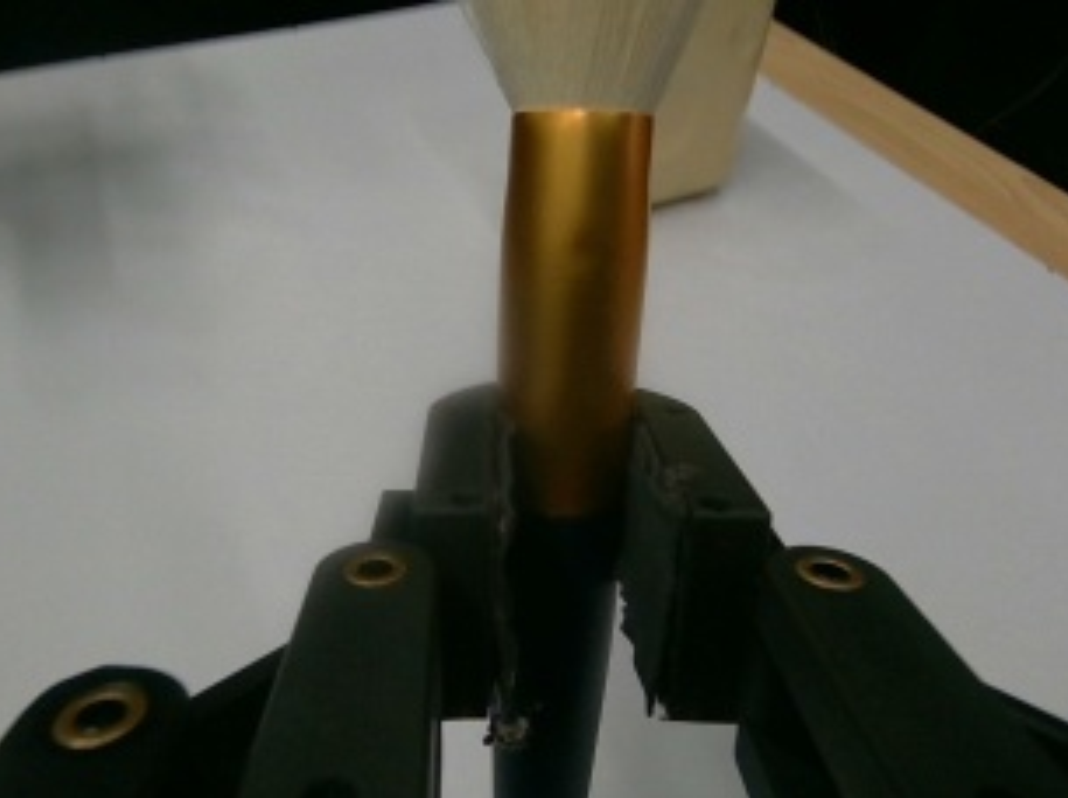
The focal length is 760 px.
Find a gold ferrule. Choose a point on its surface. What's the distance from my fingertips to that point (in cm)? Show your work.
Where the fingertips would meet: at (542, 463), depth ≈ 11.2 cm
Gold ferrule: at (579, 148), depth ≈ 7.1 cm
Forward = object depth − fingertip depth = 7.1 − 11.2 = -4.1 cm
Right of the fingertips ≈ 0.0 cm
Down from the fingertips ≈ -3.2 cm
Straight-line distance = √(forward² + right² + down²) = √((-4.1)² + 0.0² + (-3.2)²) = 5.2 cm
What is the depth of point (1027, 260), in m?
0.341
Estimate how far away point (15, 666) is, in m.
0.224
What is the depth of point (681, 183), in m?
0.360
